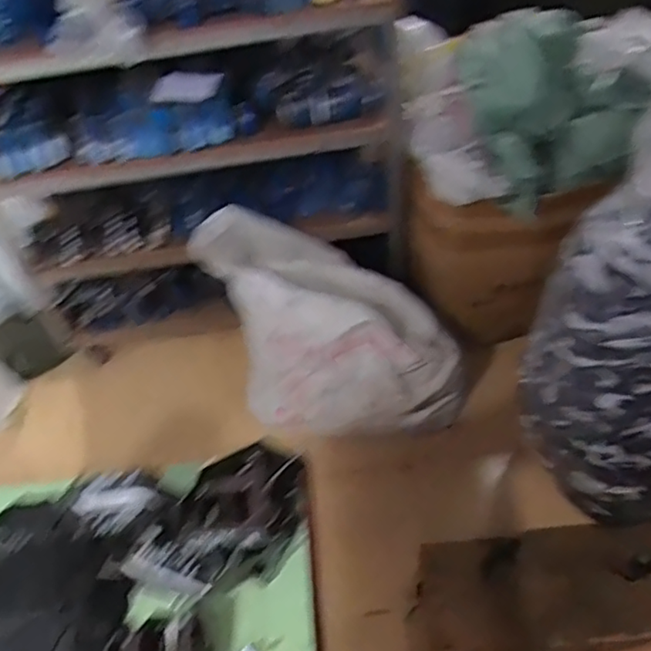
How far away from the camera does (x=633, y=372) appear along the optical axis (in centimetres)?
108.5

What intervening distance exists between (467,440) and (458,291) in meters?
0.421

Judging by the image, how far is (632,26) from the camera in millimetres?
1369

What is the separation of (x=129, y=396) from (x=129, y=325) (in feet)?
0.756

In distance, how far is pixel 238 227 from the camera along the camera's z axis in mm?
1549

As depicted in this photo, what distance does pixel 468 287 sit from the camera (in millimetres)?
1695

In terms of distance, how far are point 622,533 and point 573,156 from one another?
88.4 cm

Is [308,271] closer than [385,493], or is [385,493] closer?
[308,271]

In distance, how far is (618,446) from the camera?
122.3 cm

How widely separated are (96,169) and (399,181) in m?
0.781

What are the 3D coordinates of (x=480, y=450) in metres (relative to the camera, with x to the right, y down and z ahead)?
(0.432, 0.348, 1.706)

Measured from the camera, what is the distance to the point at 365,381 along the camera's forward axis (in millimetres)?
1532

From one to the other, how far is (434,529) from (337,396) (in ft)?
1.709

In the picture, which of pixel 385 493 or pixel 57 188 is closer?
pixel 57 188

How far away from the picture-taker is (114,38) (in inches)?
47.76

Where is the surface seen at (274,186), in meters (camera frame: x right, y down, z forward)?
(-0.140, -0.379, 1.661)

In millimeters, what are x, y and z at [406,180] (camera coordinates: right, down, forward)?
(209, -377, 1582)

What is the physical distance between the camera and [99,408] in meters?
1.954

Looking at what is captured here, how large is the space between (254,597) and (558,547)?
0.872 meters

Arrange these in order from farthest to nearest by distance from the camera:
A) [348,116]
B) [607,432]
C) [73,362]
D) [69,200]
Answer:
[73,362] → [69,200] → [348,116] → [607,432]

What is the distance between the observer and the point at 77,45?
4.115ft

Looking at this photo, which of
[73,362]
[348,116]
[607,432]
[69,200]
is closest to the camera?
[607,432]

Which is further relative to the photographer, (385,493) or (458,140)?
(385,493)
